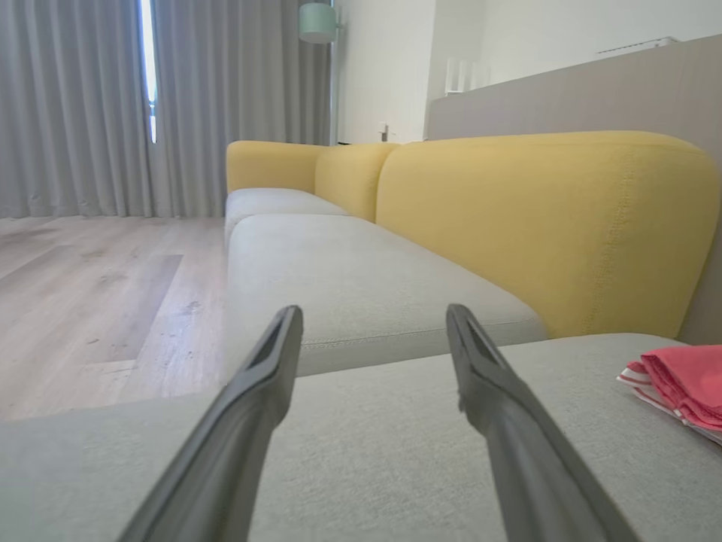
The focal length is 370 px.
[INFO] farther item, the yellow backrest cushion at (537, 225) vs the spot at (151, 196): the spot at (151, 196)
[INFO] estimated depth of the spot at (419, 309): 61.2 centimetres
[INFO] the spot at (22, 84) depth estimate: 270.2 centimetres
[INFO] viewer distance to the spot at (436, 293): 67.2 centimetres
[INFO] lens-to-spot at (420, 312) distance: 60.6 centimetres
